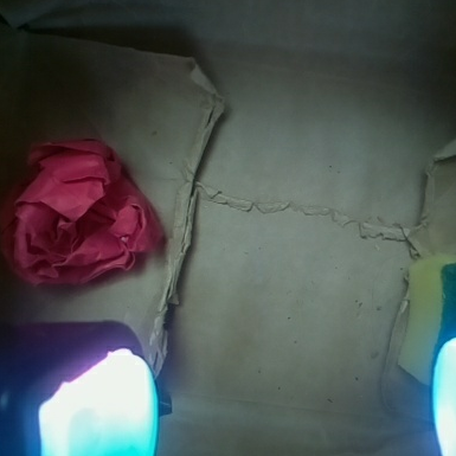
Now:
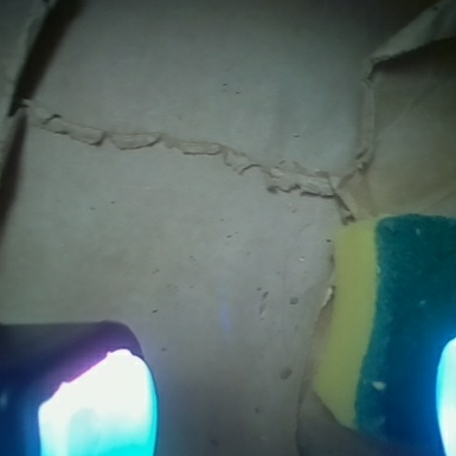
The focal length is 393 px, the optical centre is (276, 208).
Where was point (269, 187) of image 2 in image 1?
[362, 235]
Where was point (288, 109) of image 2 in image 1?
[372, 182]
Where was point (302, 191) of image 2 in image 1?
[384, 237]
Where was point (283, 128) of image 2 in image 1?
[369, 195]
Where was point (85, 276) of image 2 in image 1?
[247, 297]
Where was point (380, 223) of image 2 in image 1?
[444, 268]
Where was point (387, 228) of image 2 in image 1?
[449, 272]
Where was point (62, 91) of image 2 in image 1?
[221, 174]
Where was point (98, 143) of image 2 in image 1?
[248, 210]
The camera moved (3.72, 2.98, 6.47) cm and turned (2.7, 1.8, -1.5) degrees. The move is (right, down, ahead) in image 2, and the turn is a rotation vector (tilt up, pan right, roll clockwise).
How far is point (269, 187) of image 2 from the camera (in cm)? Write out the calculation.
Match in image 1: (362, 235)
Lens distortion: small
Without the rotation = (362, 235) rotated by (-2.7, -1.8, 1.5) degrees = (349, 256)
Disparity in x = 349 - 269 = 80 px
Pixels from centre = 349 - 276 = 73 px
Depth = (focal length * move right - pixels from centre * move ahead) / disparity = (393 * 3.72 - 73 * 6.47) / 80 = (1461.96 - 472.31) / 80 = 989.65 / 80 = 12.4 cm
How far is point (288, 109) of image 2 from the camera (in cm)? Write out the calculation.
Match in image 1: (372, 182)
Lens distortion: small
Without the rotation = (372, 182) rotated by (-2.7, -1.8, 1.5) degrees = (359, 203)
Disparity in y = 203 - 109 = 94 px
Pixels from centre = 203 - 208 = -5 px
Depth = (focal length * move down - pixels from centre * move ahead) / disparity = (393 * 2.98 - (-5) * 6.47) / 94 = (1171.14 - (-32.35)) / 94 = 1203.49 / 94 = 12.8 cm
